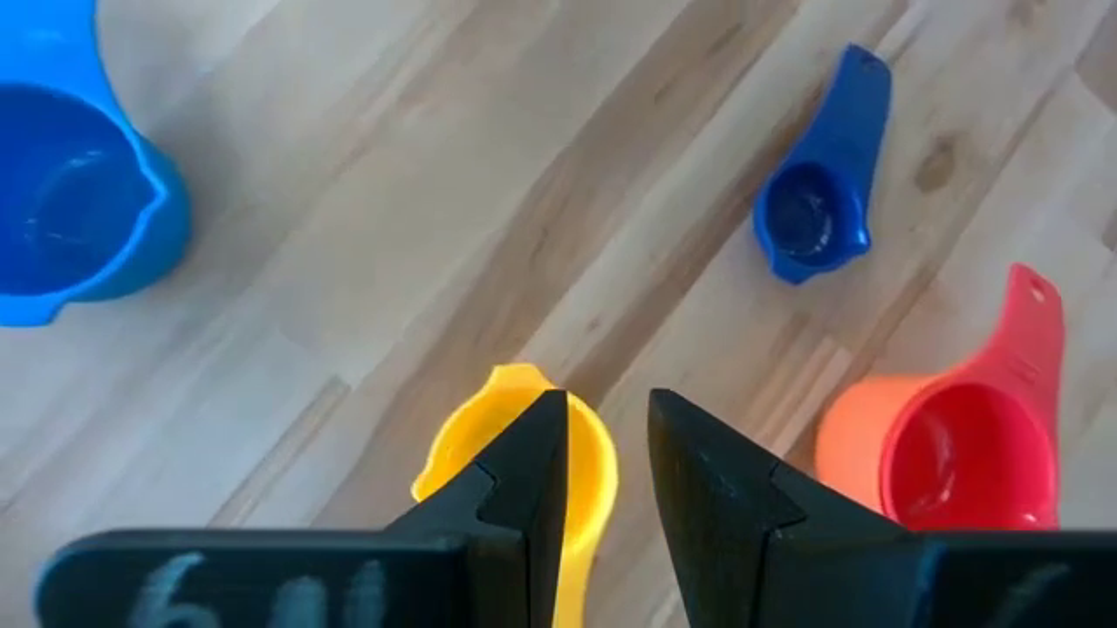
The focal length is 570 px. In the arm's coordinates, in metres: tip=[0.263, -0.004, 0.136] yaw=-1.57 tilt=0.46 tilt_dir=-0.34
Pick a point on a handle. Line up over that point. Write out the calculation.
Handle: at (1018, 363)
Where the gripper would land: (532, 389)
Gap right in the picture ≈ 0.197 m
Gap up in the picture ≈ 0.010 m
Picture right, in the arm's axes = (cos(yaw), sin(yaw)) = (cos(-1.57), sin(-1.57)) = (0.001, -1.000)
Picture up, in the arm's axes = (-sin(yaw), cos(yaw)) = (1.000, 0.001)
Move = gap right * picture right + gap up * picture up = 0.197 * (0.001, -1.000) + 0.010 * (1.000, 0.001) = (0.010, -0.197) m
Goal = tip + move = (0.263, -0.004) + (0.010, -0.197) = (0.273, -0.201) m
Length of the move = sqrt(0.010^2 + (-0.197)^2) = 0.197 m
Lined up before moving (within 0.02 m)? 0.197 >= 0.02, so no
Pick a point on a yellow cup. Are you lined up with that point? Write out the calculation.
Yellow cup: at (513, 386)
Where the gripper would land: (532, 389)
Gap right in the picture ≈ -0.012 m
Gap up in the picture ≈ 0.003 m
Picture right, in the arm's axes = (cos(yaw), sin(yaw)) = (cos(-1.57), sin(-1.57)) = (0.001, -1.000)
Picture up, in the arm's axes = (-sin(yaw), cos(yaw)) = (1.000, 0.001)
Move = gap right * picture right + gap up * picture up = -0.012 * (0.001, -1.000) + 0.003 * (1.000, 0.001) = (0.003, 0.012) m
Goal = tip + move = (0.263, -0.004) + (0.003, 0.012) = (0.266, 0.008) m
Length of the move = sqrt(0.003^2 + 0.012^2) = 0.012 m
Lined up (within 0.02 m)? 0.012 < 0.02, so yes
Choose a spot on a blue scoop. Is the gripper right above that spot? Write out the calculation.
Blue scoop: at (812, 199)
Where the gripper would land: (532, 389)
Gap right in the picture ≈ 0.134 m
Gap up in the picture ≈ 0.090 m
Picture right, in the arm's axes = (cos(yaw), sin(yaw)) = (cos(-1.57), sin(-1.57)) = (0.001, -1.000)
Picture up, in the arm's axes = (-sin(yaw), cos(yaw)) = (1.000, 0.001)
Move = gap right * picture right + gap up * picture up = 0.134 * (0.001, -1.000) + 0.090 * (1.000, 0.001) = (0.090, -0.134) m
Goal = tip + move = (0.263, -0.004) + (0.090, -0.134) = (0.353, -0.138) m
Length of the move = sqrt(0.090^2 + (-0.134)^2) = 0.161 m
Lined up (within 0.02 m)? 0.161 >= 0.02, so no
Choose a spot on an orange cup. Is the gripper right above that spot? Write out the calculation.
Orange cup: at (936, 450)
Where the gripper would land: (532, 389)
Gap right in the picture ≈ 0.193 m
Gap up in the picture ≈ -0.031 m
Picture right, in the arm's axes = (cos(yaw), sin(yaw)) = (cos(-1.57), sin(-1.57)) = (0.001, -1.000)
Picture up, in the arm's axes = (-sin(yaw), cos(yaw)) = (1.000, 0.001)
Move = gap right * picture right + gap up * picture up = 0.193 * (0.001, -1.000) + (-0.031) * (1.000, 0.001) = (-0.031, -0.193) m
Goal = tip + move = (0.263, -0.004) + (-0.031, -0.193) = (0.232, -0.197) m
Length of the move = sqrt((-0.031)^2 + (-0.193)^2) = 0.195 m
Lined up (within 0.02 m)? 0.195 >= 0.02, so no
